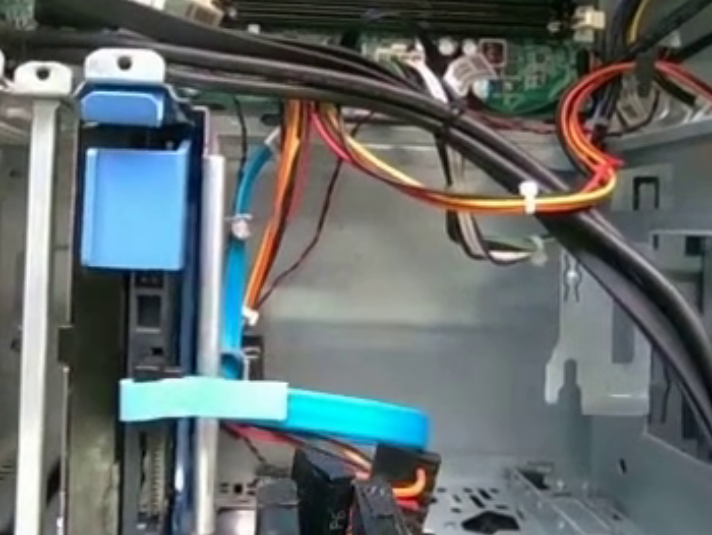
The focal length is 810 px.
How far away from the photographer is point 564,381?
0.295m

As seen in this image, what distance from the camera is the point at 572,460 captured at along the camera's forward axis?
0.351 metres

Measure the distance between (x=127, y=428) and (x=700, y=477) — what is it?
0.180 meters

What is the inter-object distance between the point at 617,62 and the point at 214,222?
19.9 centimetres

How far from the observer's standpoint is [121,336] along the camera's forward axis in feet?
0.584

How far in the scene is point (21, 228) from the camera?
1.041 feet

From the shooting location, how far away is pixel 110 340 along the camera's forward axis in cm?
17.8

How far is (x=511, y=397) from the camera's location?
0.351m

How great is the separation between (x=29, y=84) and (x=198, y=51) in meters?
0.080

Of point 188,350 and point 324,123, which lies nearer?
point 188,350

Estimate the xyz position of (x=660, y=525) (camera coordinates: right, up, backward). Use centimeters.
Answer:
(10.2, -8.7, -29.0)

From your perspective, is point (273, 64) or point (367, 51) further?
point (367, 51)

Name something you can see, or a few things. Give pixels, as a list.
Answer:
- dark cable connector (324,477)
- light blue flat cable (279,407)

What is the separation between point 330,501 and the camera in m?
0.162

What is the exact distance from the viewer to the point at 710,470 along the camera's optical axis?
0.847 feet

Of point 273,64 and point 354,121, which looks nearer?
point 273,64

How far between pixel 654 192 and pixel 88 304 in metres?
0.204

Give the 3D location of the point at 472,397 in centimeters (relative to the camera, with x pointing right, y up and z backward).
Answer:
(4.8, -5.4, -34.9)
